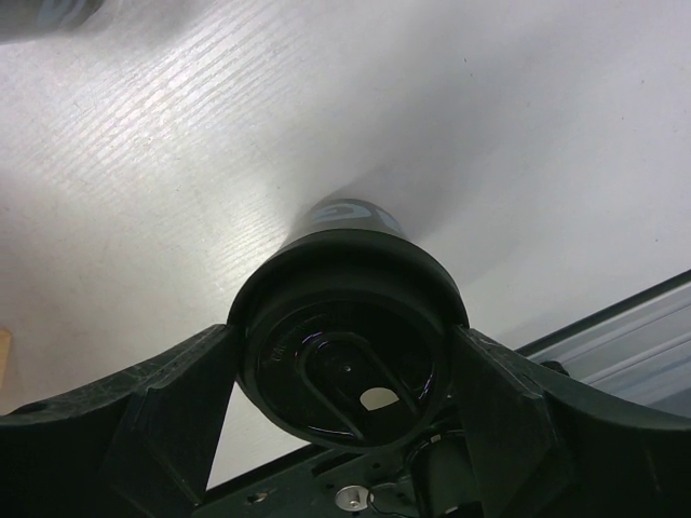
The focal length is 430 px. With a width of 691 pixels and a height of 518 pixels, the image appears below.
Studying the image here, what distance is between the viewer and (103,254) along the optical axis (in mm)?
237

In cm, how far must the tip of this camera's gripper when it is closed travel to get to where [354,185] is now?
9.7

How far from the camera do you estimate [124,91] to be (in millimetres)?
202

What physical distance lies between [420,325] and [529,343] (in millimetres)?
178

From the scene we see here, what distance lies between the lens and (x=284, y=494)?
0.33 meters

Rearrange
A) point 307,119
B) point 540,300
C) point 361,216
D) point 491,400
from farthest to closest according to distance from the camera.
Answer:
1. point 540,300
2. point 307,119
3. point 361,216
4. point 491,400

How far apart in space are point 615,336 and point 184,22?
12.24 inches

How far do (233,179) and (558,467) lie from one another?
194 mm

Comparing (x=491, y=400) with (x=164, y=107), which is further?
(x=164, y=107)

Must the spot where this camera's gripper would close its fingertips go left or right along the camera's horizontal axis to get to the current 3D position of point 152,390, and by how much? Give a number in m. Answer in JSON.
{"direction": "left", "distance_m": 0.034}

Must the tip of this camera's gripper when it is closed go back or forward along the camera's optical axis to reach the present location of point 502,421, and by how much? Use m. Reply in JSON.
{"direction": "back", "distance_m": 0.055}

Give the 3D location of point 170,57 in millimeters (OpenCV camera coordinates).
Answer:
(-81, -93, 197)

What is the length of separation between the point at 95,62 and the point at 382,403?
0.650 ft

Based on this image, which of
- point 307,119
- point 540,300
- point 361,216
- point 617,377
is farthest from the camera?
point 617,377

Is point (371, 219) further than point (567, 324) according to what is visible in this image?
No

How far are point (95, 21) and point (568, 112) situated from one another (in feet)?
0.76

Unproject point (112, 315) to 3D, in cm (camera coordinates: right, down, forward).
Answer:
(-13.9, 3.5, 25.4)

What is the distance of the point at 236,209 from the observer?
0.23m

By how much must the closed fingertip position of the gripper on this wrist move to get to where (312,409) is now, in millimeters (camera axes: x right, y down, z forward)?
(-8, 35, 2)

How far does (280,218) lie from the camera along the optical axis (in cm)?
23.3

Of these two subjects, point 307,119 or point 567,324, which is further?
point 567,324

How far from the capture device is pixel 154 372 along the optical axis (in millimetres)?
91

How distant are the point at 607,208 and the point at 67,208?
11.75 inches

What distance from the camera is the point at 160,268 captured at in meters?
0.24

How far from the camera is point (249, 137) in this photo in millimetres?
214

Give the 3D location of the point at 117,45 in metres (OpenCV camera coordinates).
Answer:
(-0.104, -0.098, 0.194)

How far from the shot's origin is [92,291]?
0.25 m
